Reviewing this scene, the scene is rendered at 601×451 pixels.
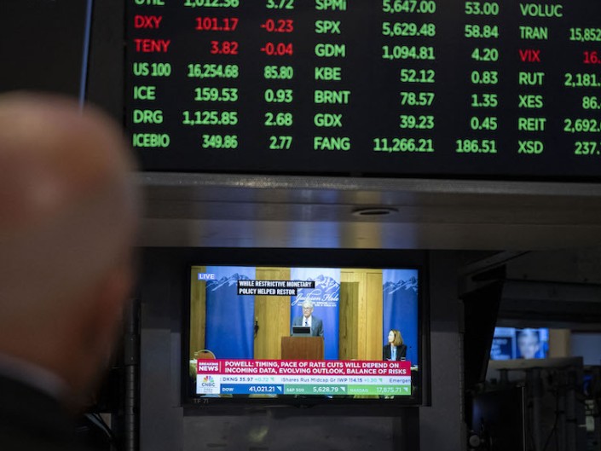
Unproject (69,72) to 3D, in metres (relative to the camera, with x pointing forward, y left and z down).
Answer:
(2.77, 0.70, -0.47)

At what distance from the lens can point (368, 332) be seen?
5.04m

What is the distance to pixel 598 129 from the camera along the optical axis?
3.15 meters

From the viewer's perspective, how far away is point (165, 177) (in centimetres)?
301

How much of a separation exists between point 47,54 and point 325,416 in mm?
3066

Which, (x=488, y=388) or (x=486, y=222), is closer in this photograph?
(x=486, y=222)

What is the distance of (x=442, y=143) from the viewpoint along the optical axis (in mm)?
3065

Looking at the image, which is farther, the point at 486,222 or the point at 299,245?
the point at 299,245

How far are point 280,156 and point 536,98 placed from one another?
89 cm

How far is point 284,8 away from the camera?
9.80ft

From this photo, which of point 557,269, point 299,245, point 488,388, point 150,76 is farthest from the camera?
point 557,269

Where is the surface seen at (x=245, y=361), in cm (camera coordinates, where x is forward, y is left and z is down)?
(491, 30, 73)

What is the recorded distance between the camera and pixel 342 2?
300 cm

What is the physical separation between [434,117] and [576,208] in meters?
0.78

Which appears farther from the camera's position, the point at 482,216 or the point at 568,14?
the point at 482,216

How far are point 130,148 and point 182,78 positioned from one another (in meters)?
0.29

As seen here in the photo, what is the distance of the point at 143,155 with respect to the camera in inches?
118

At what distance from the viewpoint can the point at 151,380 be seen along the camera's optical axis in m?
4.95

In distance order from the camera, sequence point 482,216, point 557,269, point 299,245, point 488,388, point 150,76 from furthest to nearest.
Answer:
point 557,269 > point 488,388 > point 299,245 > point 482,216 > point 150,76

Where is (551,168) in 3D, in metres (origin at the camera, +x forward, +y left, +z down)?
(3.15, -0.86, -0.19)

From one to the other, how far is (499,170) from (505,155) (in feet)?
0.18

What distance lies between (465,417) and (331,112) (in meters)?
3.38

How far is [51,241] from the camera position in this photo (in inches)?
30.0
